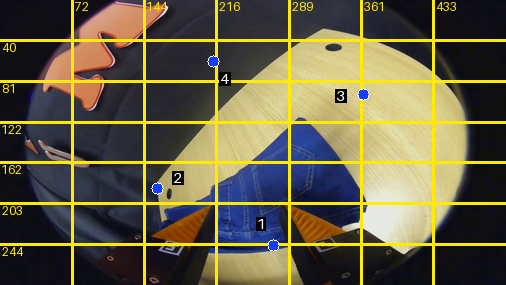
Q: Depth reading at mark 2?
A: Approx. 70.7 centimetres.
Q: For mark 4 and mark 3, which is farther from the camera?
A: Mark 4.
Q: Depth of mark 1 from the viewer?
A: Approx. 19.7 centimetres.
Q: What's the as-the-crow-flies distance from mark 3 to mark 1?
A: Approx. 36.8 centimetres.
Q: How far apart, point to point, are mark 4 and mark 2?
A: Approx. 81.1 centimetres.
